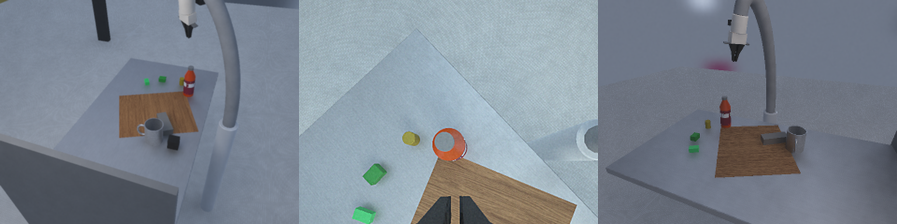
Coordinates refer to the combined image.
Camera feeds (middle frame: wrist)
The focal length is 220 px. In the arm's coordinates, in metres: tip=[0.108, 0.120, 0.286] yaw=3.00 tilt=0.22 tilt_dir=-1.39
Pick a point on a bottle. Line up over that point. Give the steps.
Bottle: at (448, 143)
Spot straight below the gripper: (469, 173)
Gap right in the image ≈ -0.027 m
Gap up in the image ≈ 0.056 m
Image right, in the arm's axes = (cos(yaw), sin(yaw)) = (cos(3.00), sin(3.00)) = (-0.990, 0.141)
Image up, in the arm's axes = (-sin(yaw), cos(yaw)) = (-0.141, -0.990)
Move = gap right × image right + gap up × image up = -0.027 × (-0.990, 0.141) + 0.056 × (-0.141, -0.990) = (0.019, -0.059) m
New position = tip + move = (0.108, 0.120) + (0.019, -0.059) = (0.127, 0.061) m
Length of the move = √(0.019² + (-0.059)²) = 0.062 m
Lined up before the move (within 0.02 m)? 0.062 ≥ 0.02, so no
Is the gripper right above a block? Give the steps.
Block: at (374, 174)
Spot straight below the gripper: (469, 173)
Gap right in the image ≈ -0.214 m
Gap up in the image ≈ 0.003 m
Image right, in the arm's axes = (cos(yaw), sin(yaw)) = (cos(3.00), sin(3.00)) = (-0.990, 0.141)
Image up, in the arm's axes = (-sin(yaw), cos(yaw)) = (-0.141, -0.990)
Move = gap right × image right + gap up × image up = -0.214 × (-0.990, 0.141) + 0.003 × (-0.141, -0.990) = (0.211, -0.033) m
New position = tip + move = (0.108, 0.120) + (0.211, -0.033) = (0.319, 0.087) m
Length of the move = √(0.211² + (-0.033)²) = 0.214 m
Lined up (within 0.02 m)? 0.214 ≥ 0.02, so no
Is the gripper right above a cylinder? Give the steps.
Cylinder: at (411, 139)
Spot straight below the gripper: (469, 173)
Gap right in the image ≈ -0.124 m
Gap up in the image ≈ 0.078 m
Image right, in the arm's axes = (cos(yaw), sin(yaw)) = (cos(3.00), sin(3.00)) = (-0.990, 0.141)
Image up, in the arm's axes = (-sin(yaw), cos(yaw)) = (-0.141, -0.990)
Move = gap right × image right + gap up × image up = -0.124 × (-0.990, 0.141) + 0.078 × (-0.141, -0.990) = (0.112, -0.095) m
New position = tip + move = (0.108, 0.120) + (0.112, -0.095) = (0.220, 0.025) m
Length of the move = √(0.112² + (-0.095)²) = 0.147 m
Lined up (within 0.02 m)? 0.147 ≥ 0.02, so no
